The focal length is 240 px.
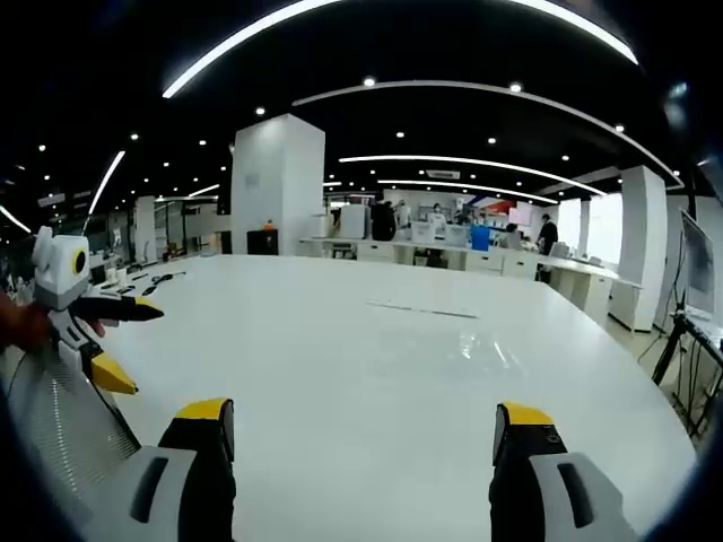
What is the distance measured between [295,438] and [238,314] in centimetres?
41.0

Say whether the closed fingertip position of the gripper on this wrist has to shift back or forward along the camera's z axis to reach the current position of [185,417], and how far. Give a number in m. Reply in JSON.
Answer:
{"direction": "back", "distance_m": 0.064}

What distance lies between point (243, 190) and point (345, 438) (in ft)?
10.63

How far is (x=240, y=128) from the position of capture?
8.904ft

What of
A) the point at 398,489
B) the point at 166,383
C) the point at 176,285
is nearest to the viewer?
the point at 398,489

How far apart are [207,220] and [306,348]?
21.636ft

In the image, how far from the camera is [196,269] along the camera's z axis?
3.594 feet

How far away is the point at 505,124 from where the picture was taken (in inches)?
103.21

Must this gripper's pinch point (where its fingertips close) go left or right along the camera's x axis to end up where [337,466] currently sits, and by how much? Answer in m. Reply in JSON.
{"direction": "left", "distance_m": 0.035}

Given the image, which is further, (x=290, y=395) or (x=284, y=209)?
(x=284, y=209)

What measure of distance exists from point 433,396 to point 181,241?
6665mm

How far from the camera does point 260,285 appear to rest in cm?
80.6

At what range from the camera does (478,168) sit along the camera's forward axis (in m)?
4.95

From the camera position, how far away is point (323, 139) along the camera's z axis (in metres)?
2.99

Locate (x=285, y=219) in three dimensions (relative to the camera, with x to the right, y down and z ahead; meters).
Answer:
(-0.889, -0.825, 2.568)

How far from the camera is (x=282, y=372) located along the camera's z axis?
0.33 m

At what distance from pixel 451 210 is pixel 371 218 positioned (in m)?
3.94

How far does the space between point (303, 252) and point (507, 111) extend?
3.62 metres

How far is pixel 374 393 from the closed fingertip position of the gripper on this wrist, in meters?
0.19

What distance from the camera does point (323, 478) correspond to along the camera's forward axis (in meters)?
0.17

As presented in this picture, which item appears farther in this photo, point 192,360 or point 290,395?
point 192,360

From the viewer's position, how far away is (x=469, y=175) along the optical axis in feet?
17.67

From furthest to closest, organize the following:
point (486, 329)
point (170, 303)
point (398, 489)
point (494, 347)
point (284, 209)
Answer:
point (284, 209)
point (170, 303)
point (486, 329)
point (494, 347)
point (398, 489)

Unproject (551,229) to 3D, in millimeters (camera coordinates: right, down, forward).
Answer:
(3591, -1164, 3362)

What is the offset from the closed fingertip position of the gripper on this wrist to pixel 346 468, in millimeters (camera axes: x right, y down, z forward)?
(-27, 114, 55)

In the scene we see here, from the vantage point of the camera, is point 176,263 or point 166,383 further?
point 176,263

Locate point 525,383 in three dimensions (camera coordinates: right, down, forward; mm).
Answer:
(258, 146, 292)
